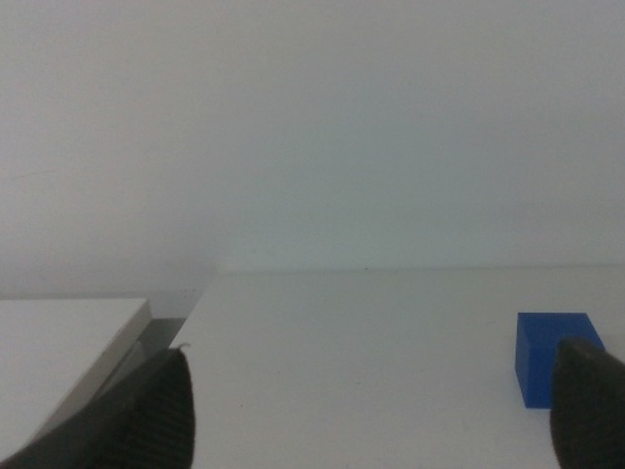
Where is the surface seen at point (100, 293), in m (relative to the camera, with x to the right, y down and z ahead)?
(-0.242, 0.068, 0.697)

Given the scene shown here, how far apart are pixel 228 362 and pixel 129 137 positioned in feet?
0.879

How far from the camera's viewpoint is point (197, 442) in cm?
41.0

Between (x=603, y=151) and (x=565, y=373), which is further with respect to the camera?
(x=603, y=151)

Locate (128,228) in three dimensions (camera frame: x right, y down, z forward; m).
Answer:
(-0.201, -0.006, 0.662)

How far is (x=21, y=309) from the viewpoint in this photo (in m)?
0.624

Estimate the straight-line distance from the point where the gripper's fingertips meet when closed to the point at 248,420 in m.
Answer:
0.330

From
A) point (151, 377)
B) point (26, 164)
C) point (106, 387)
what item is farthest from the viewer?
point (26, 164)

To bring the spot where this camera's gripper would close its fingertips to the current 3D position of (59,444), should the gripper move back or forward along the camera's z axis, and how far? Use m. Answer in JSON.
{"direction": "back", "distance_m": 0.034}

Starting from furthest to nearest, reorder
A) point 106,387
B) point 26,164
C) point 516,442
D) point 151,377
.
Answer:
point 26,164
point 106,387
point 516,442
point 151,377

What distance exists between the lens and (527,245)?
61.5cm

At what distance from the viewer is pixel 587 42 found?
536 millimetres

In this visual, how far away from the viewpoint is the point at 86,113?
61.7 centimetres

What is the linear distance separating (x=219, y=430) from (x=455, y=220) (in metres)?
0.327

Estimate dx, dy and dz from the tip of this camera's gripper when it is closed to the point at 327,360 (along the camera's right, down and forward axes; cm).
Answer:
(0.0, 7.3, 37.1)

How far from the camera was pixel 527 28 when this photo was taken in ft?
1.765

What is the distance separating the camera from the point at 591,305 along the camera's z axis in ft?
1.767

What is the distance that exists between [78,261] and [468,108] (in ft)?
1.495

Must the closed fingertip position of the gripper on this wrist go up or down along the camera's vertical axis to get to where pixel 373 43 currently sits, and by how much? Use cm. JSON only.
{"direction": "up", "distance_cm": 21.2}

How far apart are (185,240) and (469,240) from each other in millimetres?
309

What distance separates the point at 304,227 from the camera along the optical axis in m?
0.637

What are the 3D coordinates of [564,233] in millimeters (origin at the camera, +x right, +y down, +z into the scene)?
(265, -1, 606)

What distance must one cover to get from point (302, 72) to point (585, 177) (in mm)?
302

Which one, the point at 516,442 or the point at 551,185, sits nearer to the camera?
the point at 516,442

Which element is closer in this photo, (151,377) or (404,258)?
(151,377)

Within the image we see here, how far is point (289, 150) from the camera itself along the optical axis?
0.607 m

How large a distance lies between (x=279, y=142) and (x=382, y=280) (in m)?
0.179
